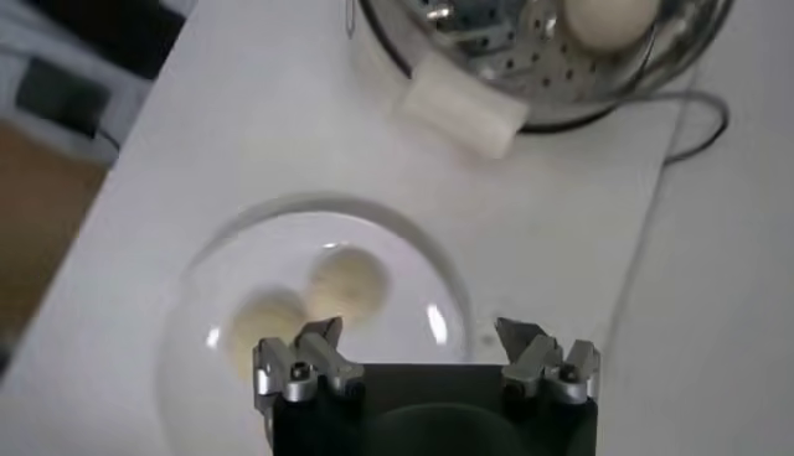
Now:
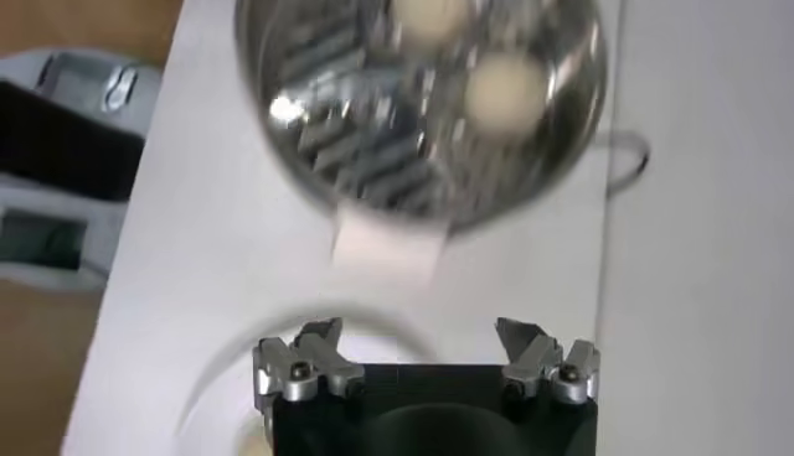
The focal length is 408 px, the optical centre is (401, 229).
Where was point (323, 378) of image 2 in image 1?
on the gripper
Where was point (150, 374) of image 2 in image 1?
[164, 218]
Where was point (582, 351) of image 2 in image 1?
on the gripper
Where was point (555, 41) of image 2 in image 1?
out of view
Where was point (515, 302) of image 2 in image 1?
[555, 240]
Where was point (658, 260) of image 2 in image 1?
[709, 235]
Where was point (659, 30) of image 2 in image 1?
out of view
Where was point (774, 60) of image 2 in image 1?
out of view
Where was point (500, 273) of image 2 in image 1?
[547, 206]
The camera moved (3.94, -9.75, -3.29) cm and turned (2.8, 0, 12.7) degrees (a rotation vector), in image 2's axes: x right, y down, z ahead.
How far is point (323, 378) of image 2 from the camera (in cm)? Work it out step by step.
In image 1: it moves with the camera, so can't triangulate
Depth ≈ 15.1 cm
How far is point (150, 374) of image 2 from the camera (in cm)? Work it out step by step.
In image 1: (164, 218)
Lens distortion: small
Corrected for the turn = (164, 218) rotated by (-2.8, 0, -12.7) degrees = (169, 290)
Parallax in y = 290 − 374 = -84 px
Pixels from centre = 290 − 229 = 61 px
Depth = (focal length × move down − pixels from centre × move ahead) / parallax = (408 × (-9.75) − 61 × (-3.29)) / (-84) = (-3978 − (-200.69)) / (-84) = -3777.31 / (-84) = 45.0 cm
